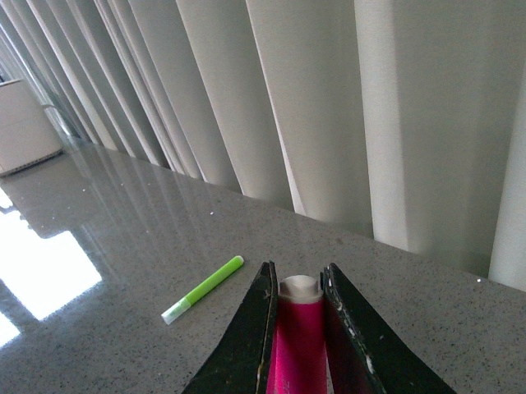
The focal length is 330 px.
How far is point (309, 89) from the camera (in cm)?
40.9
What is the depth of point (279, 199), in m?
0.584
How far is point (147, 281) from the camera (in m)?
0.489
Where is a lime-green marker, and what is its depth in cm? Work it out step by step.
Position in the image: (227, 270)
Edge pixels: (164, 320), (242, 257)
Size in pixels = √((242 − 164)² + (320 − 257)²) = 100 px
Real size ≈ 13.0 cm
Depth = focal length × real size / size in pixels = 330 × 13.0 / 100 = 42.9 cm
